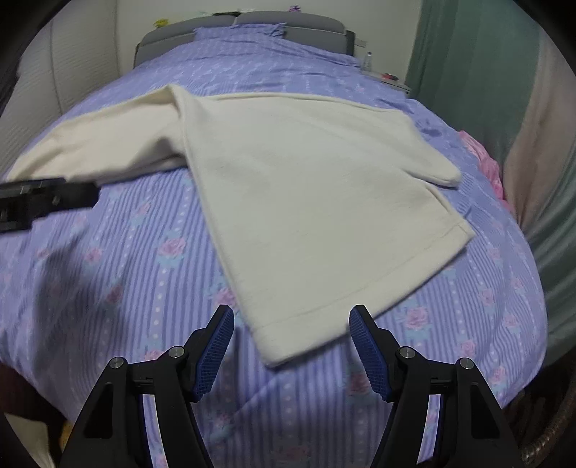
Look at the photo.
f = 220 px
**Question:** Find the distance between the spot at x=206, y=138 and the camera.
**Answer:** Maybe 0.225 metres.

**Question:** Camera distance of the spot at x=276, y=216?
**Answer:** Its depth is about 0.172 metres.

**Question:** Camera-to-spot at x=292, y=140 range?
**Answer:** 0.234 metres or so.

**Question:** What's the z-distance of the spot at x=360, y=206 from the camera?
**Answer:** It's roughly 0.186 metres from the lens.

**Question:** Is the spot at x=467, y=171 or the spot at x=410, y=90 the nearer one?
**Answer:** The closer one is the spot at x=467, y=171.

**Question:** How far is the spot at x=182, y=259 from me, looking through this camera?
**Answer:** Maybe 0.152 metres.

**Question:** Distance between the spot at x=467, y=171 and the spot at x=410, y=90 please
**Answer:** roughly 1.771 metres

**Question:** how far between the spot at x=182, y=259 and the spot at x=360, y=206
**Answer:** About 0.153 metres apart.

